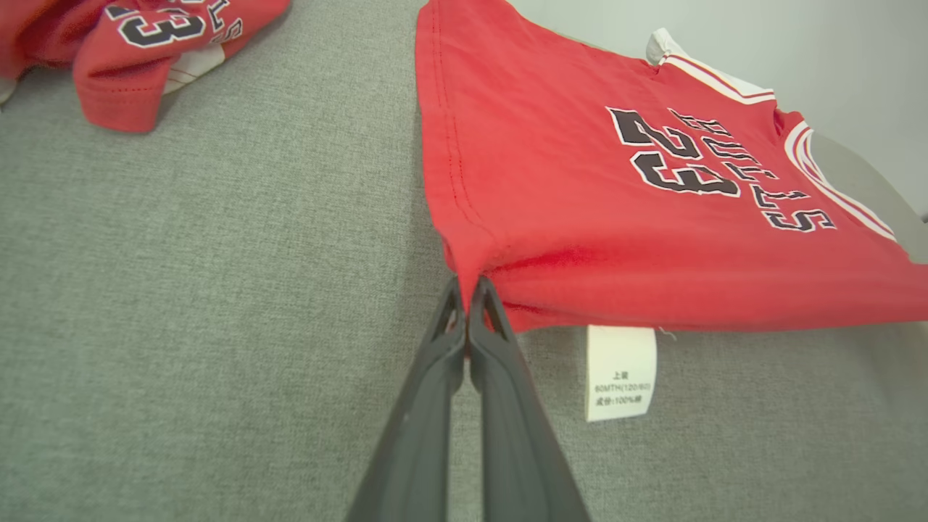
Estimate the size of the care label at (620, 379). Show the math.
Actual span ~ 3.0 cm
Edge pixels: (620, 418), (622, 327)
Span in pixels = sqrt((622 - 620)**2 + (418 - 327)**2) = 91 px
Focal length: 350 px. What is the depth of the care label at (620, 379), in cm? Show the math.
Depth = focal length * actual span / span in pixels = 350 * 3.0 / 91 = 11.5 cm
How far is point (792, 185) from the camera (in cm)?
27.0
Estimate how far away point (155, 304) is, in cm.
12.3
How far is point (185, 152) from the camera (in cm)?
15.1
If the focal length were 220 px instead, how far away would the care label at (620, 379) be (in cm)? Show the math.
Depth = focal length * actual span / span in pixels = 220 * 3.0 / 91 = 7.3 cm
